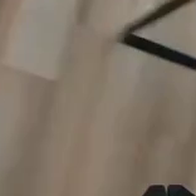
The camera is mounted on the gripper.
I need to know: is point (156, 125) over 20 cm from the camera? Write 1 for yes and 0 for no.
1
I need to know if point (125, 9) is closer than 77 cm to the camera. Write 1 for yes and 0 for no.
1
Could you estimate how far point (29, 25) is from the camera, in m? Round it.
0.33 m.
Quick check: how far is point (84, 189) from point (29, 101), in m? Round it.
Roughly 0.08 m.
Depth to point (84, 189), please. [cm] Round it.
Roughly 33 cm.
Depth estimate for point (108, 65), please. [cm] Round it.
That's 35 cm.
